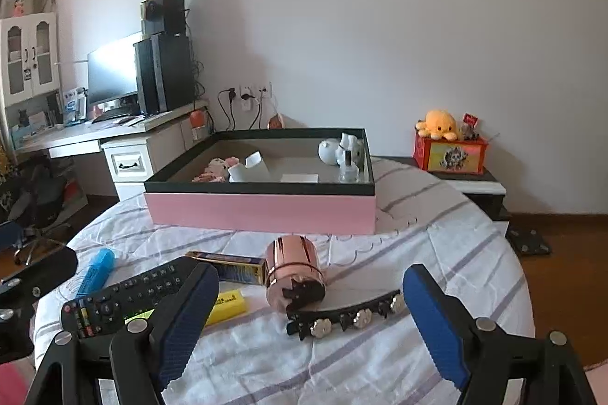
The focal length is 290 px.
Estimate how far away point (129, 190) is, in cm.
111.8
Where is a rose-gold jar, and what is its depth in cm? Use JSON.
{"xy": [296, 267], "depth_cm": 20.4}
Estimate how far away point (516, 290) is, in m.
0.197
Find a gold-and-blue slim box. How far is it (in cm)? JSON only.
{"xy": [229, 267], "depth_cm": 24.2}
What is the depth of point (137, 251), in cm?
27.9
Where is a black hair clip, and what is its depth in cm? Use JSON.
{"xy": [347, 316], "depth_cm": 19.2}
